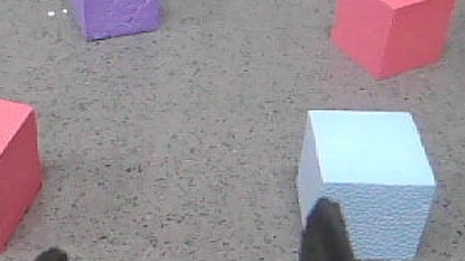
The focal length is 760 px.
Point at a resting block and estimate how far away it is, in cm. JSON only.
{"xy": [394, 11], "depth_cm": 53.0}
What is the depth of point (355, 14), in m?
0.570
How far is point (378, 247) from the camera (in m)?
0.421
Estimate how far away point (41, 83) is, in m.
0.551
